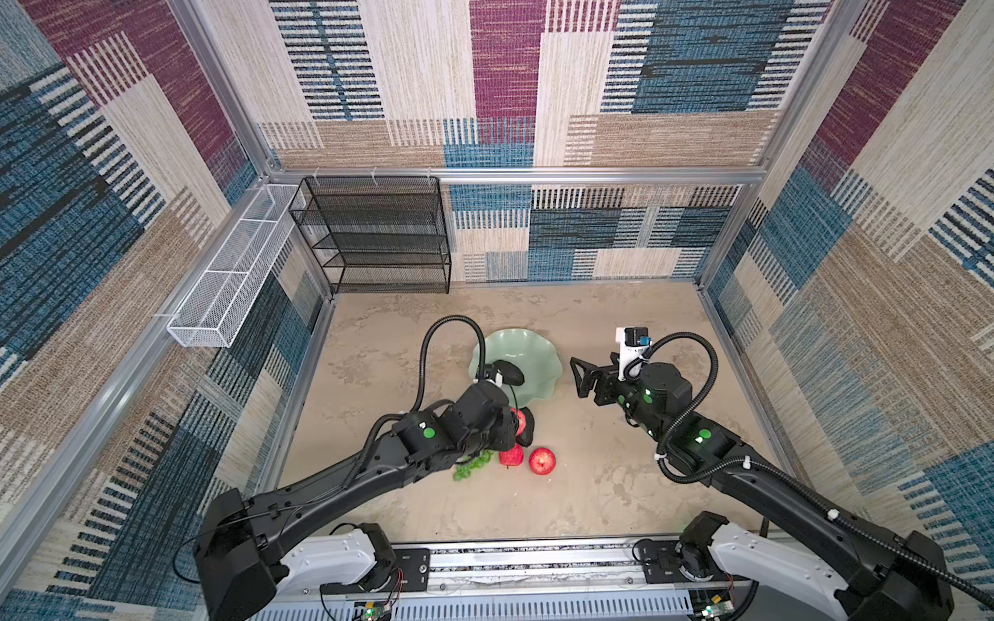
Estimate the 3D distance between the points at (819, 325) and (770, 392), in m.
0.24
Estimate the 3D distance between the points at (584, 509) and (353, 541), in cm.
45.4
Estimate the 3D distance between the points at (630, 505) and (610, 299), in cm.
59.1
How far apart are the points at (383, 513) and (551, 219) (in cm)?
84.0
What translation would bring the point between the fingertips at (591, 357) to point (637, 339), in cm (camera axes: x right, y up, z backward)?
4.5, 4.1, 12.7
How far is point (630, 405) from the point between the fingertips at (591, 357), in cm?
14.8
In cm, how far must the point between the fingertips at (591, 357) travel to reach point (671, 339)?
17.9
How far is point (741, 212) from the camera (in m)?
1.06
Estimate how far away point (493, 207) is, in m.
1.07
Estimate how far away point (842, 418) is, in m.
0.77
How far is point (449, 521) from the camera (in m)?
0.80
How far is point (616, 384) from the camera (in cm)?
67.5
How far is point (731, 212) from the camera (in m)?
1.08
